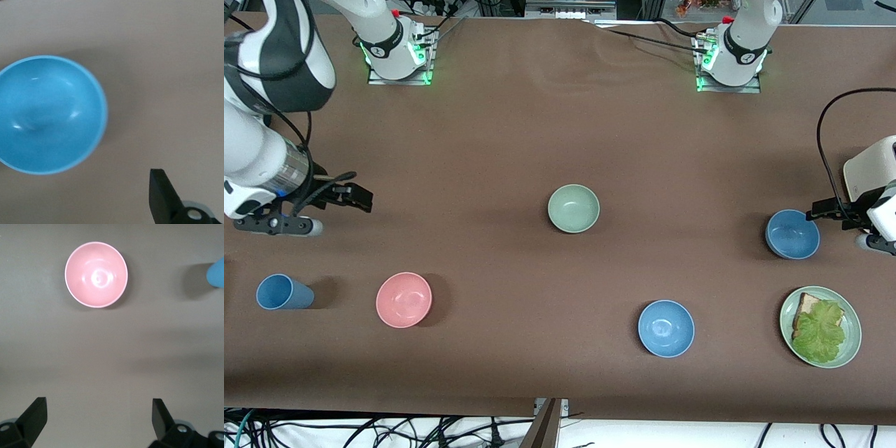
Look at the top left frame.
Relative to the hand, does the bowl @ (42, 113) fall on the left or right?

Left

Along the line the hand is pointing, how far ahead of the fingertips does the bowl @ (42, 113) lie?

16.8 cm

